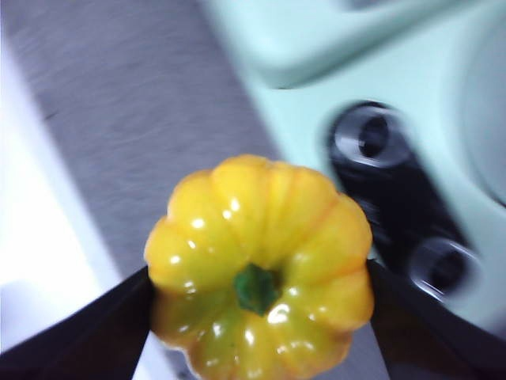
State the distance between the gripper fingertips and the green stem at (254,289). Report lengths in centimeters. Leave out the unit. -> 3.1
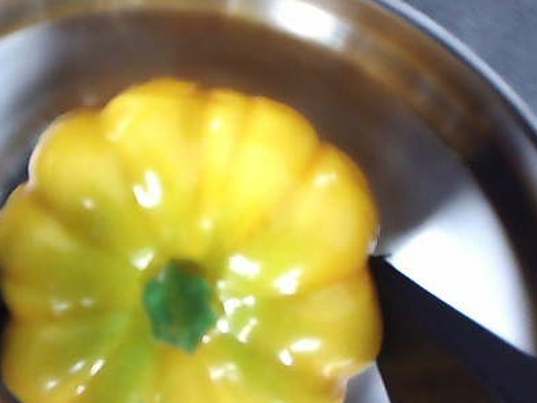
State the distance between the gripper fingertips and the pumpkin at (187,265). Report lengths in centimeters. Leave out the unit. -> 2.7
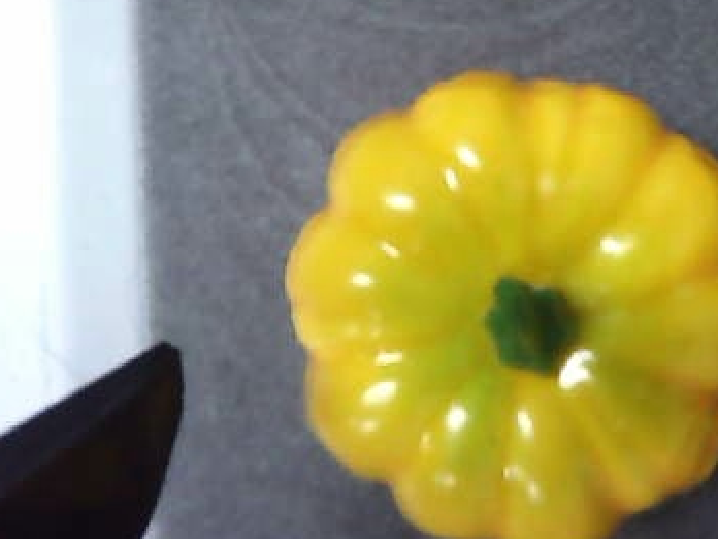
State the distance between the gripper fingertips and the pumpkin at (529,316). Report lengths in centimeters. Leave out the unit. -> 1.6
